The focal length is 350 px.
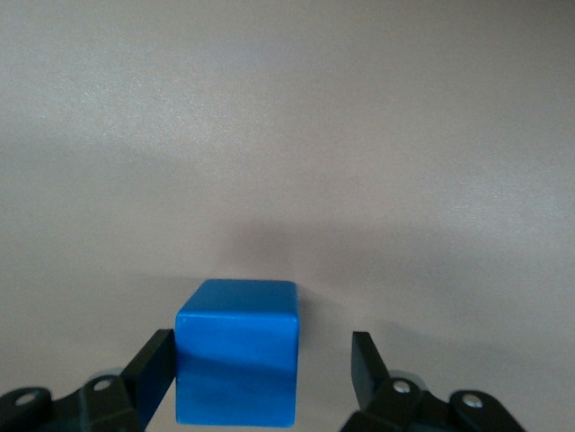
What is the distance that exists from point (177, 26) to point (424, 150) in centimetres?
13.7

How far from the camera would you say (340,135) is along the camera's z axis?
0.571 ft

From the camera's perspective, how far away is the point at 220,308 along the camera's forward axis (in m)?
0.140

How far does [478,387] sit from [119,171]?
0.729ft

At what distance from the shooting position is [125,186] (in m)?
0.176

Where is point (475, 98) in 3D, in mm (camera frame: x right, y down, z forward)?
(93, -59, 173)

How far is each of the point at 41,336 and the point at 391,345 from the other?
0.186 meters

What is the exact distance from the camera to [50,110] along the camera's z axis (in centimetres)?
17.2

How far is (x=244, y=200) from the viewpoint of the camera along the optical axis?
17.7 cm

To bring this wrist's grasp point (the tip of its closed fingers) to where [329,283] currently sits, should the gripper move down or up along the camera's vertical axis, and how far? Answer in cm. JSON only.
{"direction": "up", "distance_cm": 2.6}

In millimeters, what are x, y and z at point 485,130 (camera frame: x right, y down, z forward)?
(99, -44, 174)

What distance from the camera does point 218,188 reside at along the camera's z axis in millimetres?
176

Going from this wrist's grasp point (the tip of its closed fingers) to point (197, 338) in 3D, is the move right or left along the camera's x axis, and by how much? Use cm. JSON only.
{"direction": "left", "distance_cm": 2.5}

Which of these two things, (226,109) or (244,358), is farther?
(226,109)

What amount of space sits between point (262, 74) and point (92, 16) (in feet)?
0.285

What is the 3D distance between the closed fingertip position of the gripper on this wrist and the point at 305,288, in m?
0.035

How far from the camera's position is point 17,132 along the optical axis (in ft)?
0.568

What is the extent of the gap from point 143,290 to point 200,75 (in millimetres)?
113

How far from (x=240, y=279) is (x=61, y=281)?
0.308 feet

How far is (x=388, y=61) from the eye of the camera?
17.1cm

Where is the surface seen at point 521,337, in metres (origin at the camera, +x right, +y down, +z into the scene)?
(0.125, 0.065, 0.185)

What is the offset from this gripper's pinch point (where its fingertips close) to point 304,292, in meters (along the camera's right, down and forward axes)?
(0.018, -0.021, 0.018)

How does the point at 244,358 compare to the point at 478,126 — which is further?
the point at 478,126

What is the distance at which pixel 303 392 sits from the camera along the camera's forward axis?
187mm
